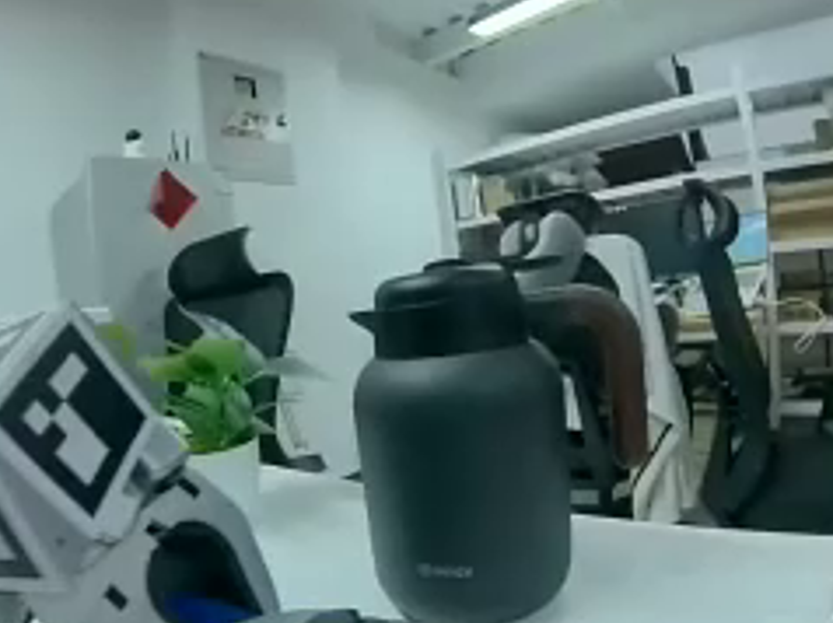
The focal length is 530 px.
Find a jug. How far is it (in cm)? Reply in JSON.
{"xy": [460, 446], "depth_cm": 28.0}
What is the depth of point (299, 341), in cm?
249.0
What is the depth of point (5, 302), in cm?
164.6
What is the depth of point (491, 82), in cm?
363.4
